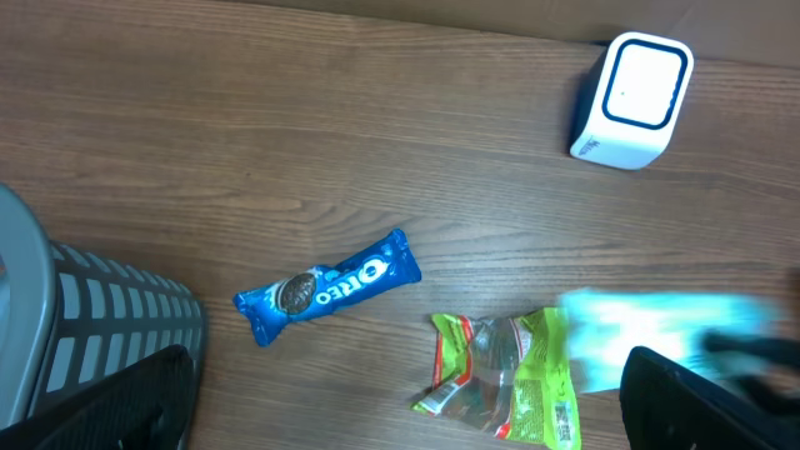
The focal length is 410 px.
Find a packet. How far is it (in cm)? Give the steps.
Position in the image: (323, 289)
Edges: (250, 320), (410, 252)
Size in the image = sqrt((410 - 250)**2 + (320 - 252)**2) = 174 px
Physical size ~ 17.9 cm
Depth = focal length * physical size / size in the image = 410 * 17.9 / 174 = 42.2 cm
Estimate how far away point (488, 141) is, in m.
0.488
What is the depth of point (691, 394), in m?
0.070
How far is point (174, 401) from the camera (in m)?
0.084
